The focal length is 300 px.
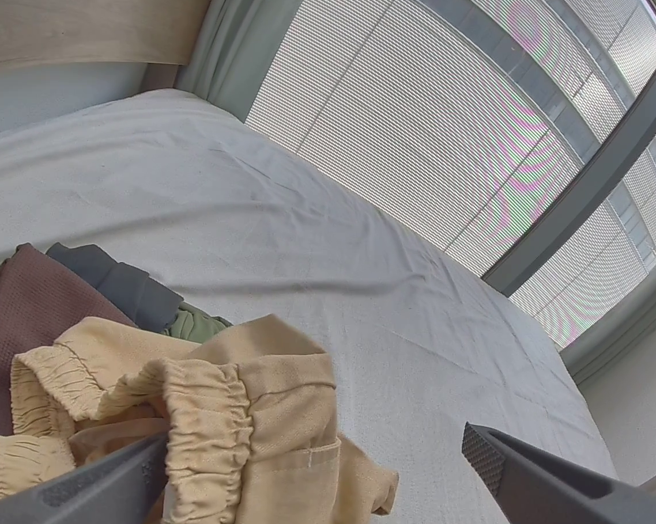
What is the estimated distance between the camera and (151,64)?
2.325 feet

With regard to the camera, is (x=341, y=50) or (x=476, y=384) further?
(x=341, y=50)

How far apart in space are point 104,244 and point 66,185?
5.19 inches

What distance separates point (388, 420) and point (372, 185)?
0.983 m

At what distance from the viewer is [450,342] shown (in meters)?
0.601

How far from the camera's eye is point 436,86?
0.984 m

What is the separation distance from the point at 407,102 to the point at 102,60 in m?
0.957

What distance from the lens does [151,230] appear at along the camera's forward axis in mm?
355

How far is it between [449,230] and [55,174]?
4.378ft

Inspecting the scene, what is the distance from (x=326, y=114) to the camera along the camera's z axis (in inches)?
41.11

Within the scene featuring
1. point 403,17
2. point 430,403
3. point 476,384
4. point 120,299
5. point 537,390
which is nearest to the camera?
point 120,299

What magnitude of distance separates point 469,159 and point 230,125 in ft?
2.973

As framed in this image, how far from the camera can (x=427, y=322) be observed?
609 millimetres

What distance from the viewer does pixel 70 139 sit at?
0.384 m

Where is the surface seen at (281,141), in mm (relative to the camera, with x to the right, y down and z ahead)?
(-172, -458, 1084)

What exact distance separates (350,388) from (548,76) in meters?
1.373

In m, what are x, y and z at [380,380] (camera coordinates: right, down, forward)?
(0.074, 0.165, 0.394)

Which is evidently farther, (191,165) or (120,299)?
(191,165)

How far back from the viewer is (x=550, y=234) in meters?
1.183

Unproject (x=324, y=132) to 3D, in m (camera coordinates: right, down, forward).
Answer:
(-0.010, -0.487, 1.076)

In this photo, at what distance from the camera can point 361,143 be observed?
1098mm

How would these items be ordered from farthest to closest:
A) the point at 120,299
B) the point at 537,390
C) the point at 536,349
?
the point at 536,349, the point at 537,390, the point at 120,299

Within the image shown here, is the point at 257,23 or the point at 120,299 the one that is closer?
the point at 120,299
